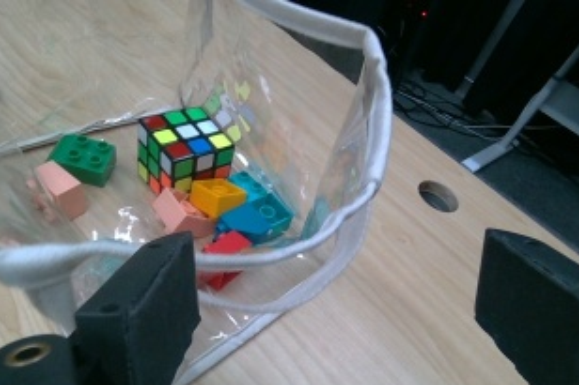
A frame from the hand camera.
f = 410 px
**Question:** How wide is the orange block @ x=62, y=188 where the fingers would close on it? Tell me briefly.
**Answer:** Around 0.9 inches across.

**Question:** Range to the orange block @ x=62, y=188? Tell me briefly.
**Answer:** Close to 11.3 inches.

